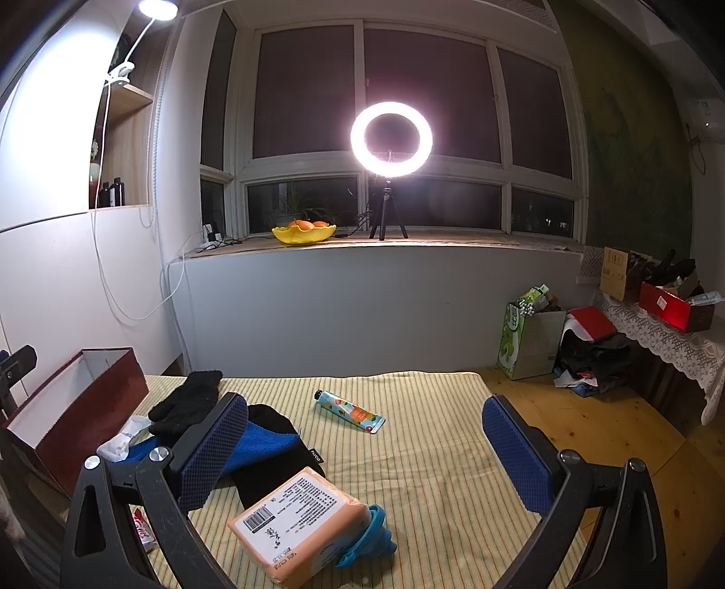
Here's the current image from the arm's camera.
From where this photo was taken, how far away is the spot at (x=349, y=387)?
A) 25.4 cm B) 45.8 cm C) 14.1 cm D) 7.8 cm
B) 45.8 cm
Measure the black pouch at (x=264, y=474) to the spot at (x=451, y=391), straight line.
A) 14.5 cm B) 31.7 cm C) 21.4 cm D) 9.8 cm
B) 31.7 cm
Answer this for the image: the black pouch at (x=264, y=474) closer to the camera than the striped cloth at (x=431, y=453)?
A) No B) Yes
B) Yes
